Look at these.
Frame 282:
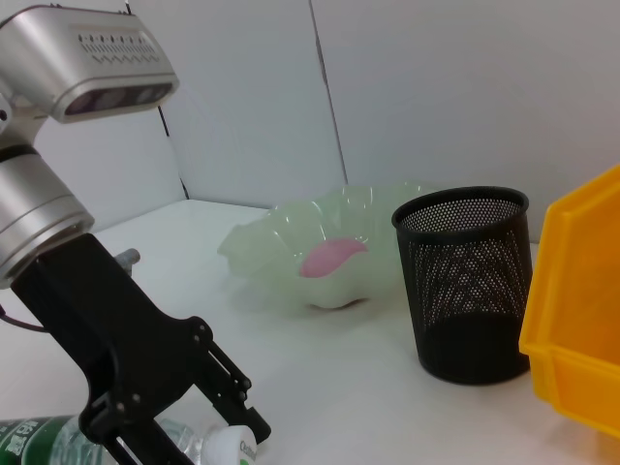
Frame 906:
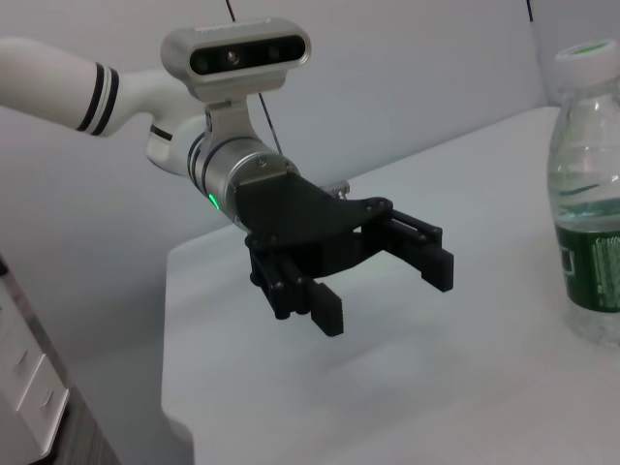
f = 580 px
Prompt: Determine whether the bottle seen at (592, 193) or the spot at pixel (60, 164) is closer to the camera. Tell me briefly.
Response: Should be the bottle seen at (592, 193).

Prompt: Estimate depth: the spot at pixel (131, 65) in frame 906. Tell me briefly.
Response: About 713 millimetres.

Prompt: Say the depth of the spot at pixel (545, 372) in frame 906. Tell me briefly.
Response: Looks like 363 millimetres.

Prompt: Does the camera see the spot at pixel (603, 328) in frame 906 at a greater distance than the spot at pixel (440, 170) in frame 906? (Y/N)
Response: N

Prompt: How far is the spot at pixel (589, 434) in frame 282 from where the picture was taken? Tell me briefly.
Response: Depth: 309 millimetres.

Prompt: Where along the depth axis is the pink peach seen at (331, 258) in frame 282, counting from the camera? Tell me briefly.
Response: Around 506 millimetres.

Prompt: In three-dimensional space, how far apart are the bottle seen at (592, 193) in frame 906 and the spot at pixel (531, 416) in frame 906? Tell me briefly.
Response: It comes to 129 millimetres.

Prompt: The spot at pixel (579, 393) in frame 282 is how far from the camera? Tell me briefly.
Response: Its depth is about 275 millimetres.

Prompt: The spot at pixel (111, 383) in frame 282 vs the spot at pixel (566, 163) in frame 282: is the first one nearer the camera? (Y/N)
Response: Y

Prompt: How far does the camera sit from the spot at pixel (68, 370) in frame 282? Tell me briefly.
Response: I'd say 506 millimetres.

